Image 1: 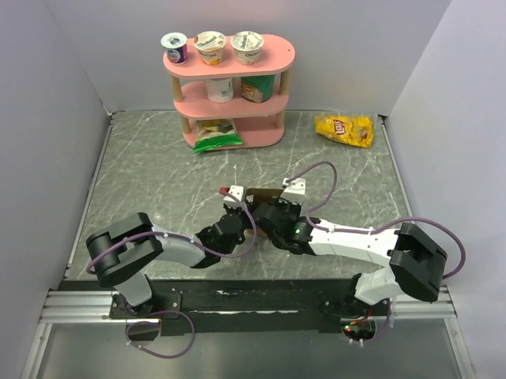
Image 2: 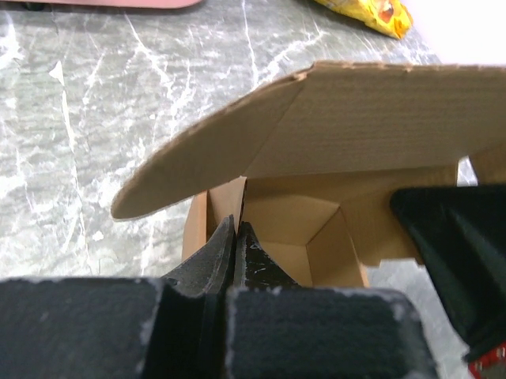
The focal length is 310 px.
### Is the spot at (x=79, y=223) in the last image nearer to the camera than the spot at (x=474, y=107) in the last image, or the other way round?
The spot at (x=474, y=107) in the last image is closer.

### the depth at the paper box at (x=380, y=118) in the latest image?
It's 8.8 cm away.

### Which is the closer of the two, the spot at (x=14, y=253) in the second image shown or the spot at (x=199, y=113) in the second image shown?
the spot at (x=14, y=253) in the second image shown

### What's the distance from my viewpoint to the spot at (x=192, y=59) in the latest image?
I'd estimate 33.9 cm.

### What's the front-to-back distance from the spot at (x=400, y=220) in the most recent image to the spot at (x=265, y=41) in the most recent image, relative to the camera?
Just about 24.1 cm.

